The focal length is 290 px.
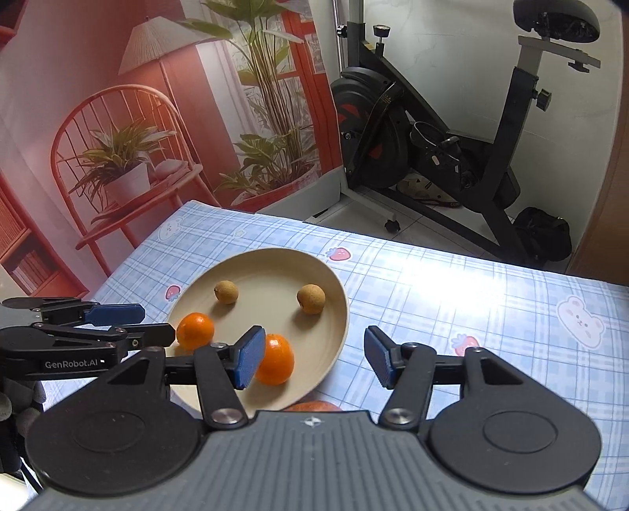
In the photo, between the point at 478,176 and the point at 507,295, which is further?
the point at 478,176

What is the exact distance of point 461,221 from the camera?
3.305ft

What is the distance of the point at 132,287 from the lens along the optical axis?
15.36 inches

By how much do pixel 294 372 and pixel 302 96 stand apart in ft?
2.889

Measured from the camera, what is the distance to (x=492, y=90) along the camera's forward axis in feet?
2.515

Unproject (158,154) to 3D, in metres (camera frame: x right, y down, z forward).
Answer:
(-0.439, -0.285, 0.713)

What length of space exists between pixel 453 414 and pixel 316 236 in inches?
13.46

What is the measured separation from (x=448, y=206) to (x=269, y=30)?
3.006ft

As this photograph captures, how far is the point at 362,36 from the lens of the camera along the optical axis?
2.531ft

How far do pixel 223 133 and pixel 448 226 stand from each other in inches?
32.67

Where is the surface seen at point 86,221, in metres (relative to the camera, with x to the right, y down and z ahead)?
(-0.664, -0.099, 0.661)

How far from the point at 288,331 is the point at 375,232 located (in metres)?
0.873

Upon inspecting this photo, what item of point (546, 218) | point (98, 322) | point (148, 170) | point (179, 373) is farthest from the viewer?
point (546, 218)

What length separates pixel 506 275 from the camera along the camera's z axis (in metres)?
0.269

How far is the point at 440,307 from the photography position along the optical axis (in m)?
0.262

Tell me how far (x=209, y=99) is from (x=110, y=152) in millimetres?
318

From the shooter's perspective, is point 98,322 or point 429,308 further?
point 429,308

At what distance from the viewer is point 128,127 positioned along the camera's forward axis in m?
0.619

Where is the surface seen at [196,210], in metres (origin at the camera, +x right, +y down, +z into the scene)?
(-0.222, -0.086, 0.521)

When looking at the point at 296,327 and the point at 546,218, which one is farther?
the point at 546,218

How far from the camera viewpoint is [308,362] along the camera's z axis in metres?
0.246

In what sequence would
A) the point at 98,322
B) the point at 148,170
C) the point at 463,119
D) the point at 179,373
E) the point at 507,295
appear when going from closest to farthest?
the point at 179,373, the point at 98,322, the point at 507,295, the point at 148,170, the point at 463,119

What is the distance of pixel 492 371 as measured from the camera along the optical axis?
0.071 metres
